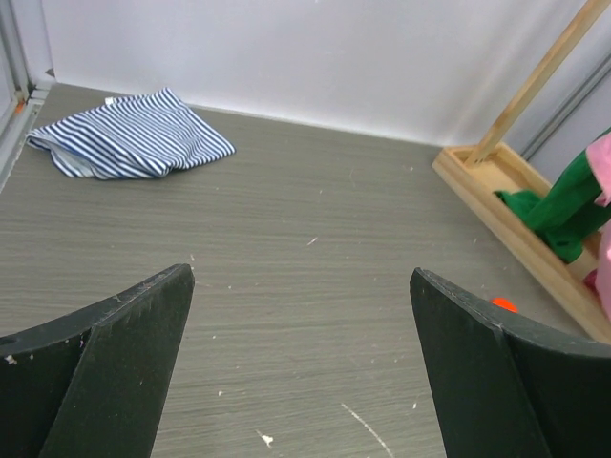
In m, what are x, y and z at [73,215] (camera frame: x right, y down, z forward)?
(-0.308, -0.020, 0.490)

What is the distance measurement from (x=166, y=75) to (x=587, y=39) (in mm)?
909

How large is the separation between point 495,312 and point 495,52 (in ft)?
2.93

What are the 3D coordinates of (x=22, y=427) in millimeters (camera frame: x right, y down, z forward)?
(-48, 34, 63)

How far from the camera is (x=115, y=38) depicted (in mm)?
645

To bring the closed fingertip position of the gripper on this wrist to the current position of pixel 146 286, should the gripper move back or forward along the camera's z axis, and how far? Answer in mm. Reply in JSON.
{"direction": "back", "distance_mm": 36}

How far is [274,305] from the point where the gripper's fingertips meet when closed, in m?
0.36

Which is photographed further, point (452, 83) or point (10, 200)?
point (452, 83)

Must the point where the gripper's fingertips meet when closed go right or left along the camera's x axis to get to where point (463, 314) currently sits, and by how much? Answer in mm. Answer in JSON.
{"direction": "right", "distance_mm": 44}

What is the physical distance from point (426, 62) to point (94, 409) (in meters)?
0.87

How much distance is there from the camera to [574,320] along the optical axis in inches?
25.77

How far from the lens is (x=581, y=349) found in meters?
0.07

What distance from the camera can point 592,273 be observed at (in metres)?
0.68

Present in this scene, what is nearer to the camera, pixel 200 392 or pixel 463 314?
pixel 463 314

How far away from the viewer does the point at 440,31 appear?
0.74 meters

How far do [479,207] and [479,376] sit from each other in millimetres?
755

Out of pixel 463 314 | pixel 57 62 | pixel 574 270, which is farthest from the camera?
pixel 574 270

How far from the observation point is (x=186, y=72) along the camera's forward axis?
2.328ft

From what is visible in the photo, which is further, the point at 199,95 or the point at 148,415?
the point at 199,95

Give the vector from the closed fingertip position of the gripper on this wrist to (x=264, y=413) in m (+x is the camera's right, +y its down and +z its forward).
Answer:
(-0.042, 0.182, 0.254)

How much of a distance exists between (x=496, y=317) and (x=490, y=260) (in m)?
0.67

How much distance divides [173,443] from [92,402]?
33.9 centimetres

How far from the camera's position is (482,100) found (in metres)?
0.89

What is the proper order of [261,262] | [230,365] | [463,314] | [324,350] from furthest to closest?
[261,262], [324,350], [230,365], [463,314]

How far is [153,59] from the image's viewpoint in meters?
0.68

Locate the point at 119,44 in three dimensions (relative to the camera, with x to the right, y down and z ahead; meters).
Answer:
(-0.328, -0.328, 0.652)

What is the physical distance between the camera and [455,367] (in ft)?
0.34
